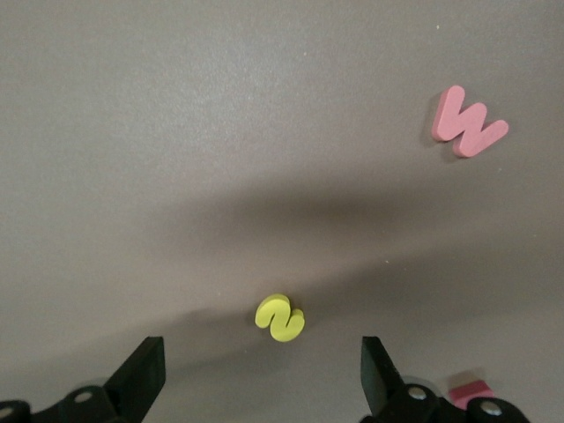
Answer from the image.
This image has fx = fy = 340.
**Question:** What's the distance from my viewpoint to the surface at [230, 369]?
**Answer:** About 18.9 cm

**Question:** how far away is the surface at [215, 52] from the camera in this shot
**Answer:** About 16.2 cm

**Question:** So how far is the surface at [370, 320] from the surface at [24, 122]?
**Answer:** About 20.3 cm

